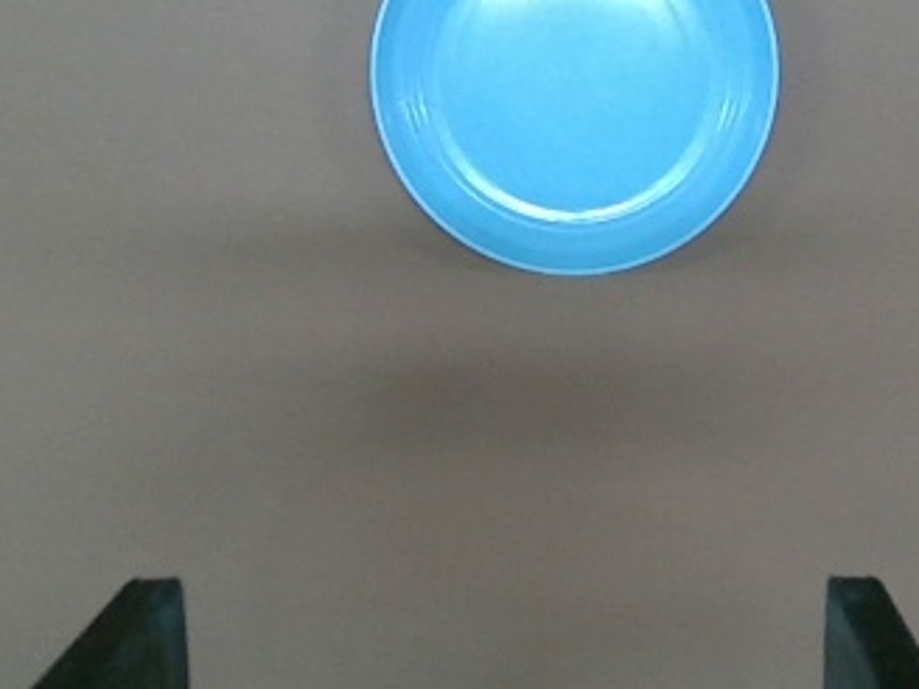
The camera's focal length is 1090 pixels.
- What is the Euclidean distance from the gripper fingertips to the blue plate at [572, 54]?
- ~40.4 centimetres
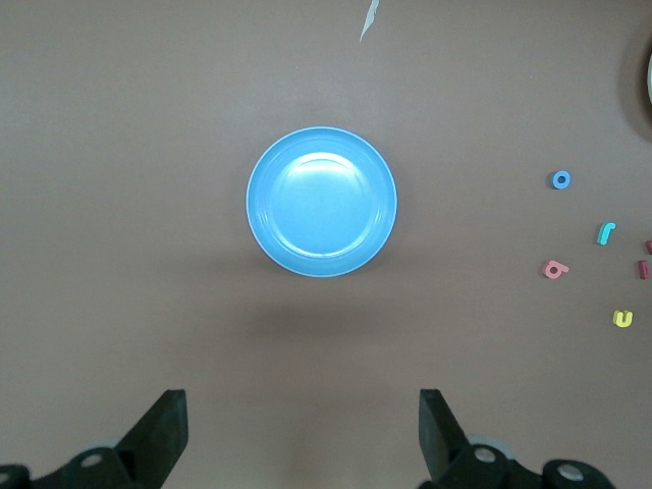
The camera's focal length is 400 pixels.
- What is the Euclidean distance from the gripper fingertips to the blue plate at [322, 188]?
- ~39.8 centimetres
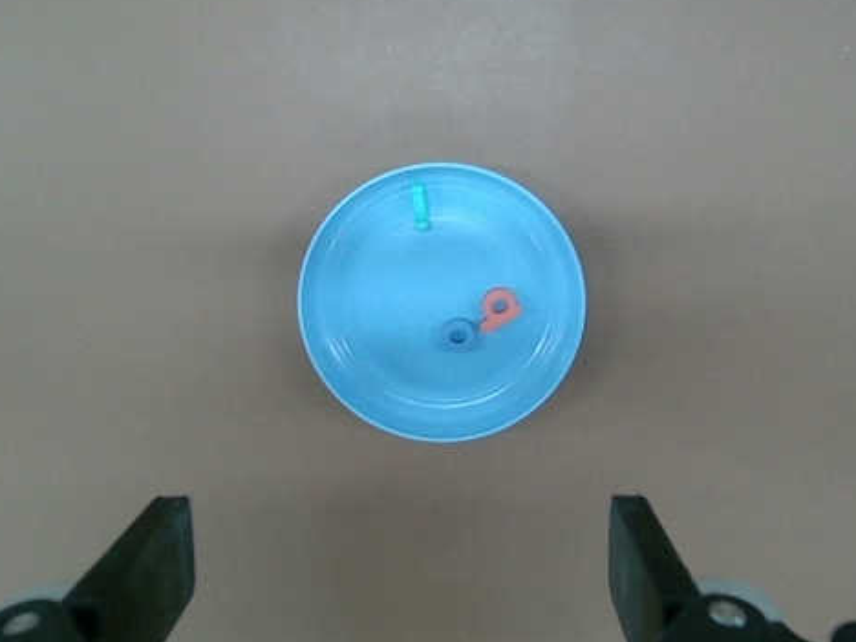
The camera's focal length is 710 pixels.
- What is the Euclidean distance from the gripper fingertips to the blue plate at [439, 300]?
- ~34.4 centimetres
